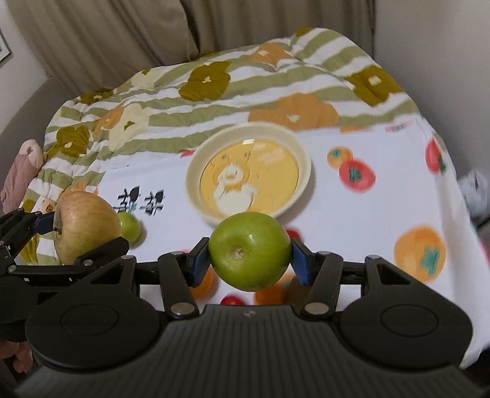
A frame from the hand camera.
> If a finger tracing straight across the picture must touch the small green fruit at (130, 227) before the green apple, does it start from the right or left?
left
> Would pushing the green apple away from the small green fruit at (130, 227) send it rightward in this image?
yes
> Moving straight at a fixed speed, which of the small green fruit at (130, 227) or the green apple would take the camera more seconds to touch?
the small green fruit
